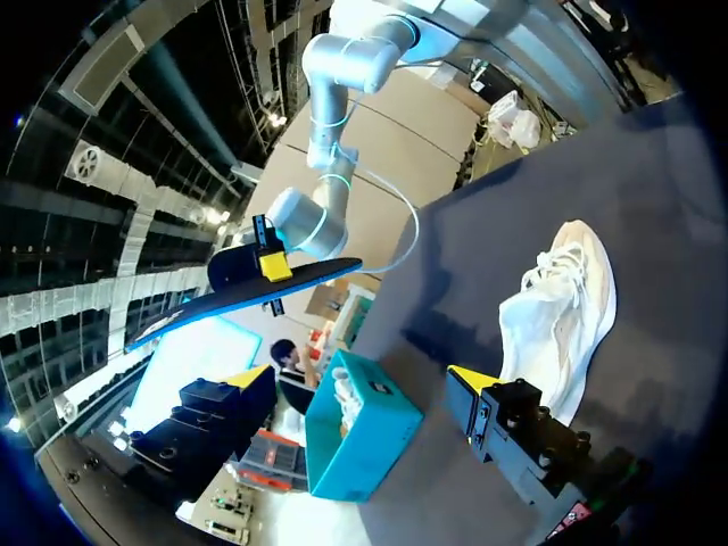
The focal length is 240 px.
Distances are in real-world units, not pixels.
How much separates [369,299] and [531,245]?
1716mm

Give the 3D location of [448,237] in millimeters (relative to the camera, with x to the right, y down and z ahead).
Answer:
(258, -123, 674)

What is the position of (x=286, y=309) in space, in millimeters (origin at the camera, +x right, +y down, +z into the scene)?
(-792, 328, 2432)

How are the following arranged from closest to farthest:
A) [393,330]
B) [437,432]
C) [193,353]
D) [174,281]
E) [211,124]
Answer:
[437,432], [393,330], [193,353], [211,124], [174,281]

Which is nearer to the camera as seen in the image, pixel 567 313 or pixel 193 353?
pixel 567 313

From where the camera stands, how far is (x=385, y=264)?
238.6 cm

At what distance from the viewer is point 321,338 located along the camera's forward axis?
207.7 centimetres

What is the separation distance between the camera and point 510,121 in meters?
1.534

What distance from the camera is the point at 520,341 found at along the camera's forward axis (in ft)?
0.750

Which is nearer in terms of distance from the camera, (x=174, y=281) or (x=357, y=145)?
(x=357, y=145)

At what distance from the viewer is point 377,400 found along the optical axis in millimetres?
426

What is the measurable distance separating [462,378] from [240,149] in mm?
7742

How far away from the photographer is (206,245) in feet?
22.207

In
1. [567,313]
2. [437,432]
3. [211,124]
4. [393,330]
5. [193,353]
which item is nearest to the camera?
[567,313]

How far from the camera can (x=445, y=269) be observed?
2.036 ft

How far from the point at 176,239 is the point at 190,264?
105.7 cm

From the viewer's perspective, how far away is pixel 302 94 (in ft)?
17.241

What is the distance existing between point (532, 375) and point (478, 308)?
242 mm

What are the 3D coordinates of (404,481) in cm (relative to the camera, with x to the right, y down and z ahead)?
(8.7, 41.2, 35.3)

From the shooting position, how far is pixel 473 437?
0.072 m

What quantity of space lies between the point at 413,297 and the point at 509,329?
0.507m

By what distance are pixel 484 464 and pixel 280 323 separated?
8.079ft

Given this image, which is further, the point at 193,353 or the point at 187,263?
the point at 187,263
